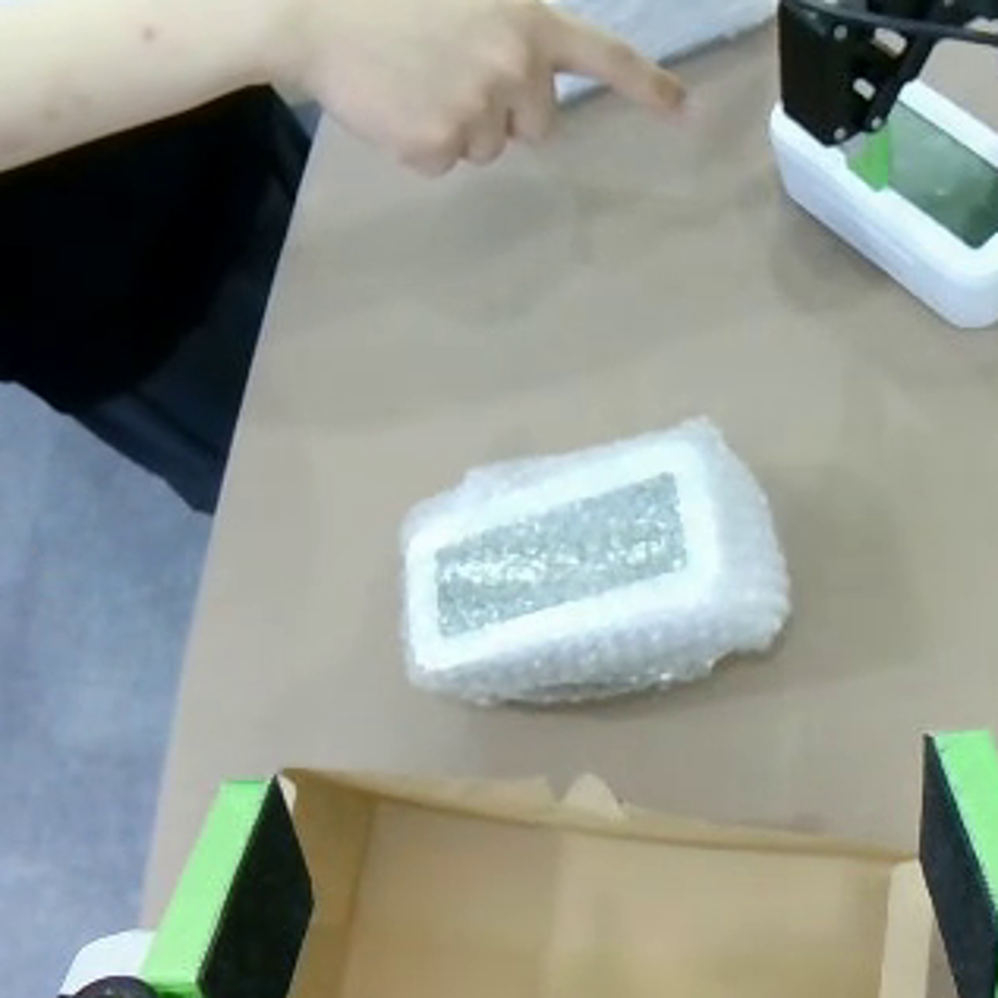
Would you mind estimating how wide the wrapped clock is? Give it in centimeters.
Answer:
about 9.7 centimeters
What's the range from the camera to the wrapped clock? Give it in centimeters.
Answer:
about 43.5 centimeters
How long do you think the wrapped clock is? Give it in centimeters.
Answer:
about 15.2 centimeters
